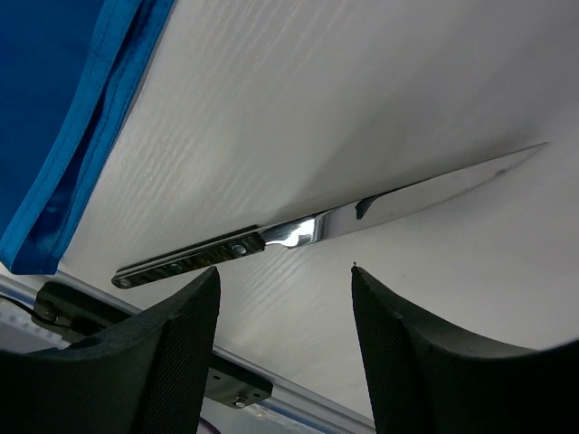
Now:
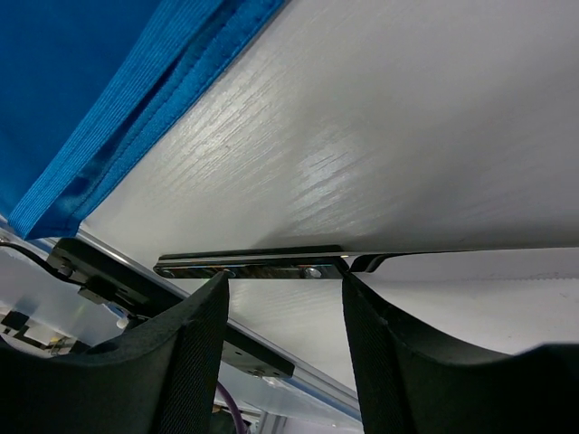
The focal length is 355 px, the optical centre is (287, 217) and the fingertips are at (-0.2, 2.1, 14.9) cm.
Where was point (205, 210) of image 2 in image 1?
[153, 223]
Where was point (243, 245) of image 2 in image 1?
[184, 243]
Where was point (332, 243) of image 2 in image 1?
[251, 224]
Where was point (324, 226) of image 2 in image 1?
[246, 209]
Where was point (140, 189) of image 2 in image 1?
[100, 215]
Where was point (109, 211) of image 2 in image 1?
[79, 244]
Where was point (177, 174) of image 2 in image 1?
[125, 193]
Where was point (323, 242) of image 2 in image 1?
[244, 225]
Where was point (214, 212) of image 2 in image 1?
[160, 224]
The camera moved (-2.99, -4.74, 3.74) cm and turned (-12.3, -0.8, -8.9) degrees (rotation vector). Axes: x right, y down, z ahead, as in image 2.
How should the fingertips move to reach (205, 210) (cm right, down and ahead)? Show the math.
In image 1: (153, 223)
Lens distortion: small
Without the rotation = (153, 223) rotated by (12.3, 0.8, 8.9) degrees = (162, 125)
Parallax in y = 125 - 210 = -85 px
Pixels from centre = 125 - 217 = -92 px
Depth = (focal length · move down - pixels from centre · move ahead) / parallax = (355 · (-4.74) - (-92) · 3.74) / (-85) = (-1682.7 - (-344.08)) / (-85) = -1338.62 / (-85) = 15.7 cm
Right of the camera = (x - centre x) · depth / focal length = (205 - 287) · 15.7 / 355 = -3.6 cm
Down from the camera = (y - centre y) · depth / focal length = (210 - 217) · 15.7 / 355 = -0.3 cm
Offset = (right, down, depth) - fingertips = (-3.6, -0.3, 15.7) - (-0.2, 2.1, 14.9) = (-3.4, -2.4, 0.8) cm
Between the fingers? no
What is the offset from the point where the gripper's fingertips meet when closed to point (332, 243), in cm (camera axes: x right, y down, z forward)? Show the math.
In image 1: (251, 224)
Lens distortion: small
Without the rotation = (251, 224) rotated by (12.3, 0.8, 8.9) degrees = (261, 142)
Parallax in y = 142 - 243 = -101 px
Pixels from centre = 142 - 217 = -75 px
Depth = (focal length · move down - pixels from centre · move ahead) / parallax = (355 · (-4.74) - (-75) · 3.74) / (-101) = (-1682.7 - (-280.5)) / (-101) = -1402.2 / (-101) = 13.9 cm
Right of the camera = (x - centre x) · depth / focal length = (332 - 287) · 13.9 / 355 = 1.8 cm
Down from the camera = (y - centre y) · depth / focal length = (243 - 217) · 13.9 / 355 = 1.0 cm
Offset = (right, down, depth) - fingertips = (1.8, 1.0, 13.9) - (-0.2, 2.1, 14.9) = (2.0, -1.1, -1.0) cm
Between the fingers? maybe
